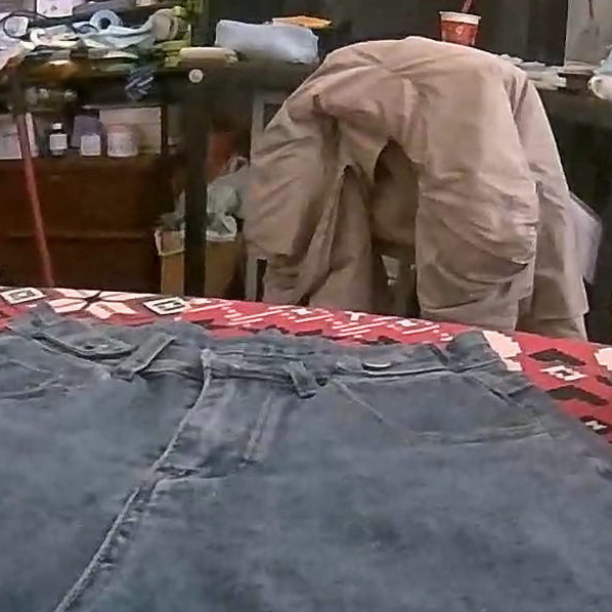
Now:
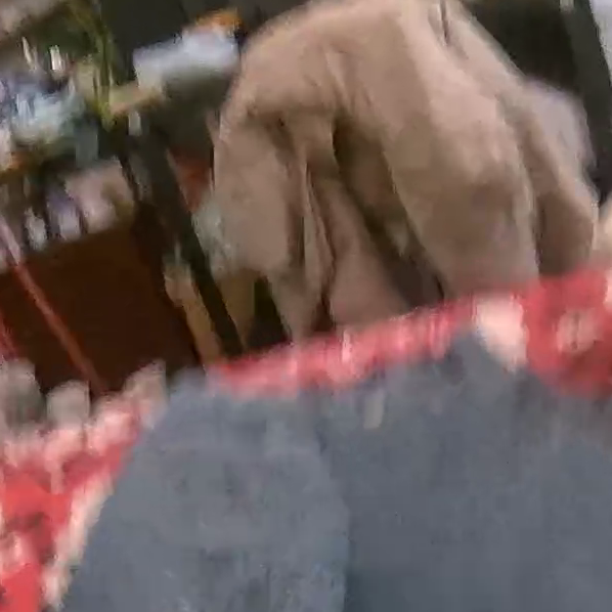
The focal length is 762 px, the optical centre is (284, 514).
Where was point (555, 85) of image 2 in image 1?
[582, 200]
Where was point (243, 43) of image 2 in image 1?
[328, 43]
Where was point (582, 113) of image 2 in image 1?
[599, 229]
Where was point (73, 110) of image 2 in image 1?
[142, 42]
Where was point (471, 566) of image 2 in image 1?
[456, 492]
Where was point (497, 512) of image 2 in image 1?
[483, 464]
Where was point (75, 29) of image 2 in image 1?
out of view
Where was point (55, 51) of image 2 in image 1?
out of view
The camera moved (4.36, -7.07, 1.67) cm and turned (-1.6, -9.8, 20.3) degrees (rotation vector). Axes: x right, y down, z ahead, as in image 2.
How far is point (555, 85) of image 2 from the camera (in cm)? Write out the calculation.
Same point in image 1: (582, 200)
Lens distortion: too large to triangulate
Depth: about 126.6 cm
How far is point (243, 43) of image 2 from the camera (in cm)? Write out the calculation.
Same point in image 1: (328, 43)
Lens distortion: too large to triangulate
Depth: about 134.7 cm
